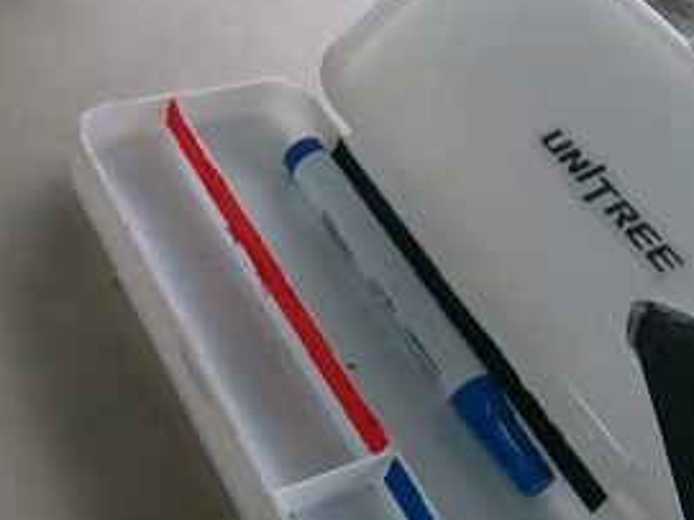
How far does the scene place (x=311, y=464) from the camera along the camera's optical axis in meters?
0.25

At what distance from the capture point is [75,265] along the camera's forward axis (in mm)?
279

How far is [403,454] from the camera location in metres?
0.27

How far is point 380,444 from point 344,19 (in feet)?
0.61

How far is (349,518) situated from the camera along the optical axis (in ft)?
0.82

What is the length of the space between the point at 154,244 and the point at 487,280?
0.09 metres

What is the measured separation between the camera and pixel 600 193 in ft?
0.94

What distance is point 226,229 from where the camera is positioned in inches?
11.69

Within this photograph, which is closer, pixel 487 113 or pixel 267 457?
pixel 267 457

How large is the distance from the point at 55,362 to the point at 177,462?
42 mm

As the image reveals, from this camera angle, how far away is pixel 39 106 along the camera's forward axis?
1.031ft

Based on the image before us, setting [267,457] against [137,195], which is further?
[137,195]

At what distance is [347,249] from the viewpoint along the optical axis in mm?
305

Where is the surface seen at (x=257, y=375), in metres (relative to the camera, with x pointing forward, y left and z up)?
(0.267, 0.024, -0.030)

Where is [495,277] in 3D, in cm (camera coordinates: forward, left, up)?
(29.6, -4.1, -0.5)

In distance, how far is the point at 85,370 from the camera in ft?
0.85

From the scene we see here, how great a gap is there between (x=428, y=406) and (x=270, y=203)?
3.07 inches

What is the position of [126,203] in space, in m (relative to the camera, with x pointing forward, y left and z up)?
(0.290, 0.064, 0.016)

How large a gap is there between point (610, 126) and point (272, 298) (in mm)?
103

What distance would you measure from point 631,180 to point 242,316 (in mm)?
110
